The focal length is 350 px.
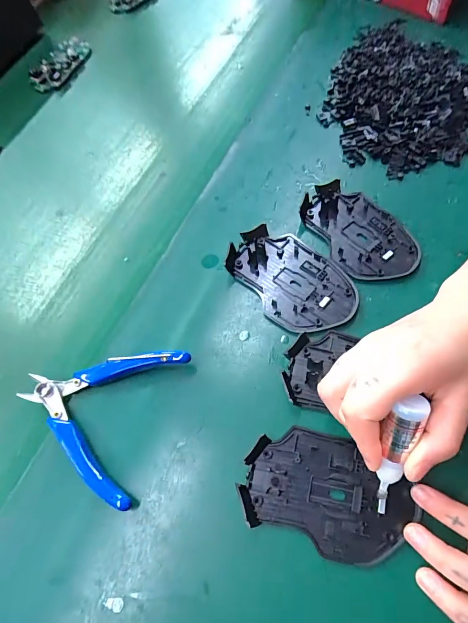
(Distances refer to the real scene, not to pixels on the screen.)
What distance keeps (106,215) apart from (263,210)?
0.157 m

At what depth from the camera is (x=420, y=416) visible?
0.555ft

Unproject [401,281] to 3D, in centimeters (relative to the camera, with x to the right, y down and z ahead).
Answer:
(14.7, -2.5, 29.1)

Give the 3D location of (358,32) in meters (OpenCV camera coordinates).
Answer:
(0.163, -0.343, 0.473)

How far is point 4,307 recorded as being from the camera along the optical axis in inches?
13.93

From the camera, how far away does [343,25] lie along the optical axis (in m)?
0.489

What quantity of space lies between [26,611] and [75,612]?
0.103 ft

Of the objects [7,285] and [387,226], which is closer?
[387,226]

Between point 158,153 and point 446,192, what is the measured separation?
29.8cm

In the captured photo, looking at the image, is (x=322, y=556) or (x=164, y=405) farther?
(x=164, y=405)

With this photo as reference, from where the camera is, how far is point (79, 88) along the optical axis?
1.682ft

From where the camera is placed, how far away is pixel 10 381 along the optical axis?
0.311 metres

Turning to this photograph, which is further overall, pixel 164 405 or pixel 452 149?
pixel 452 149

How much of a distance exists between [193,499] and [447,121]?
43.6cm

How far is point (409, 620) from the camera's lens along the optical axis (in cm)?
17.7

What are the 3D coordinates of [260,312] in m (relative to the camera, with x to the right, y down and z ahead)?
(0.025, 0.003, 0.295)

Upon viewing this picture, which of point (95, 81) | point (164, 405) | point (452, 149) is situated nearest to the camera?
point (164, 405)

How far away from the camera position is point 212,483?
23.5 centimetres

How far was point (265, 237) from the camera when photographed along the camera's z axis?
0.328m

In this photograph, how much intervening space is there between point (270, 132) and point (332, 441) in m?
0.330

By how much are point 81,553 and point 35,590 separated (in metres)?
0.033

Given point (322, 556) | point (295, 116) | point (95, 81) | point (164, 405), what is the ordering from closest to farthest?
point (322, 556) < point (164, 405) < point (295, 116) < point (95, 81)

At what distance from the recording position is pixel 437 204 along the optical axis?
32.9 centimetres
